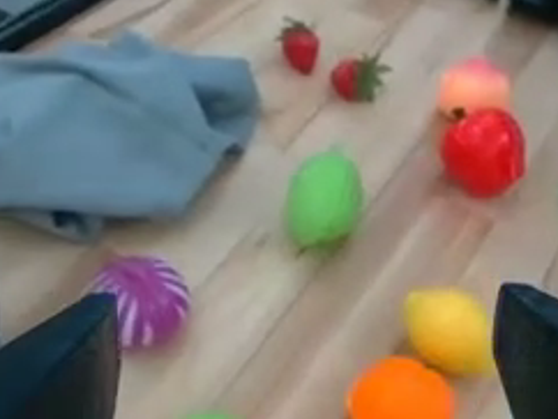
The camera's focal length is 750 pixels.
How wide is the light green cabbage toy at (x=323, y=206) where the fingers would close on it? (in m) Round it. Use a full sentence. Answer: The light green cabbage toy at (x=323, y=206) measures 0.05 metres across.
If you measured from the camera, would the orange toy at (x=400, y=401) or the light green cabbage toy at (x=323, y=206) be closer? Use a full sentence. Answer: Checking the orange toy at (x=400, y=401) against the light green cabbage toy at (x=323, y=206), the one with less depth is the orange toy.
